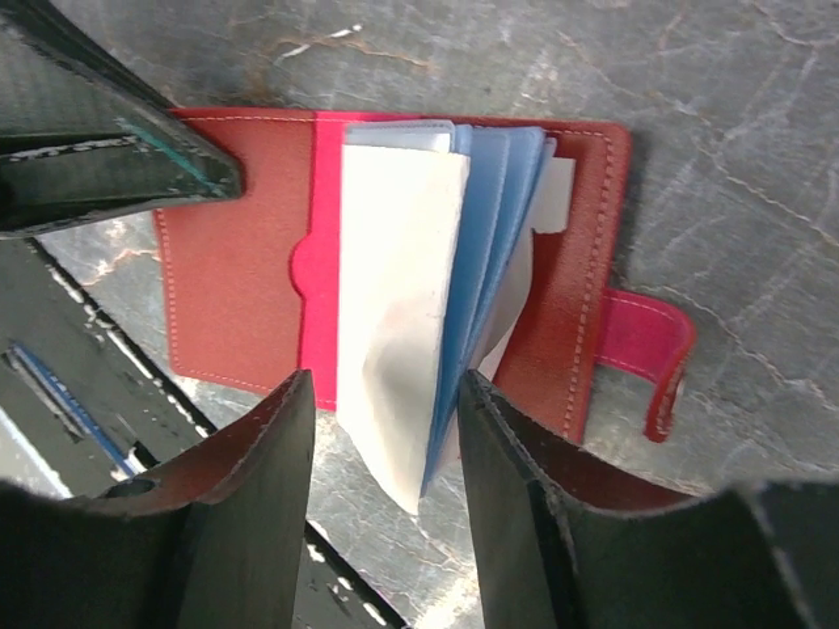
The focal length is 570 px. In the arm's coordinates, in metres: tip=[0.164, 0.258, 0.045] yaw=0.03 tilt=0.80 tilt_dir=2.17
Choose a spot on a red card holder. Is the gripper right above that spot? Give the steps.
Red card holder: at (249, 249)
Going straight down, the gripper lands at: (393, 375)
Gap right in the image ~ -0.076 m
Gap up in the image ~ 0.026 m
Image right, in the arm's axes = (cos(yaw), sin(yaw)) = (cos(0.03), sin(0.03)) = (1.000, 0.030)
Image up, in the arm's axes = (-sin(yaw), cos(yaw)) = (-0.030, 1.000)
Move = gap right * image right + gap up * image up = -0.076 * (1.000, 0.030) + 0.026 * (-0.030, 1.000) = (-0.077, 0.024) m
Goal = tip + move = (0.164, 0.258) + (-0.077, 0.024) = (0.087, 0.282) m
Length of the move = sqrt((-0.077)**2 + 0.024**2) = 0.081 m
Lined up (within 0.02 m)? 0.081 >= 0.02, so no
